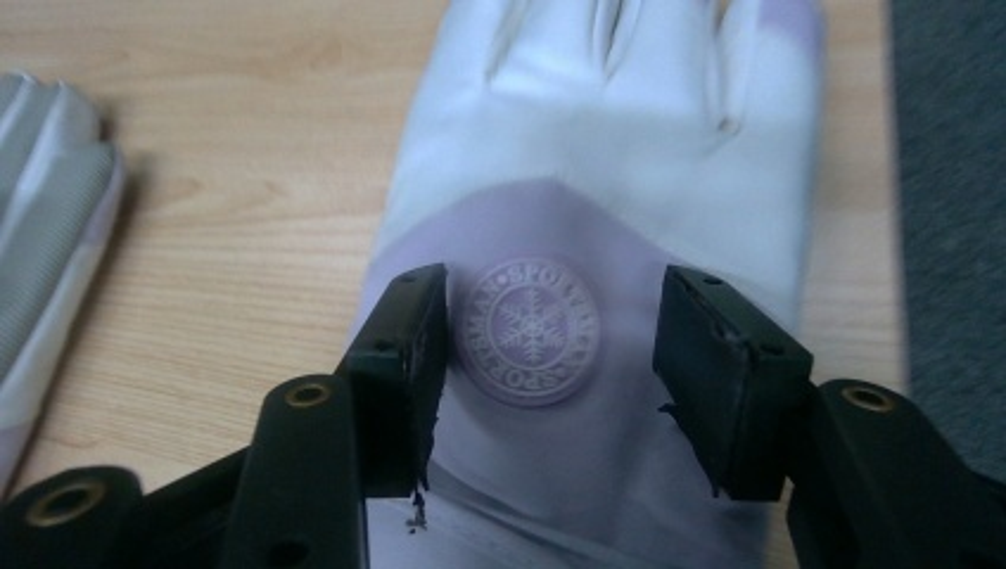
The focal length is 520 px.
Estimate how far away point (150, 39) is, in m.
0.23
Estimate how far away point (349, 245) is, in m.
0.17
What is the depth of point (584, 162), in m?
0.11
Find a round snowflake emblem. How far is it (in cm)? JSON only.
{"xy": [535, 328], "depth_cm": 10.0}
